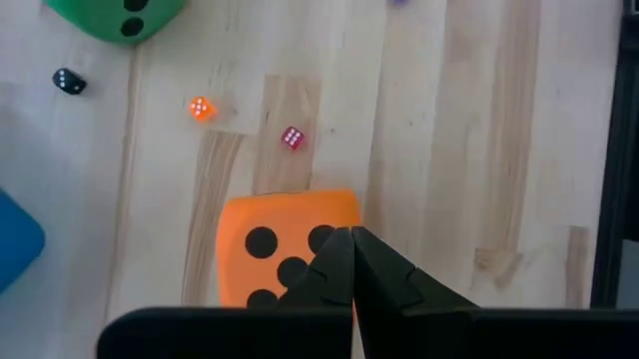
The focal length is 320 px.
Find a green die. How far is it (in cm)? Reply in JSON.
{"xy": [121, 21], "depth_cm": 21.2}
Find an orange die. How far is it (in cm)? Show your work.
Pixel: (203, 109)
Edge pixels: (193, 100), (210, 117)
Size in the image = sqrt((210 - 193)^2 + (117 - 100)^2) = 24 px
Actual size: about 1.7 cm
Depth = focal length * actual size / size in the image = 320 * 1.7 / 24 = 22.7 cm
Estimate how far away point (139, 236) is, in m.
0.24
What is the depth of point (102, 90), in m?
0.24
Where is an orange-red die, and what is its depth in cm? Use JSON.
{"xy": [276, 227], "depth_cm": 16.6}
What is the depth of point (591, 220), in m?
0.25
